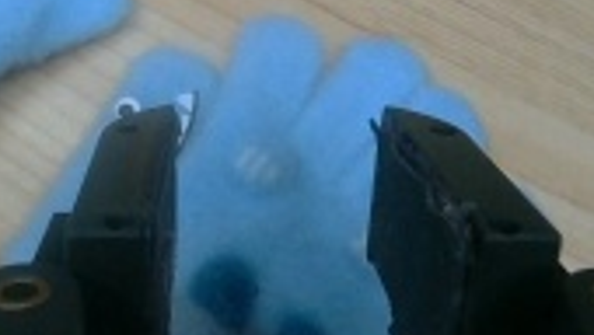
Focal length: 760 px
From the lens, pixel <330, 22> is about 0.184 m away.
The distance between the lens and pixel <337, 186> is 0.164 m.
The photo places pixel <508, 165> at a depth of 0.173 m.
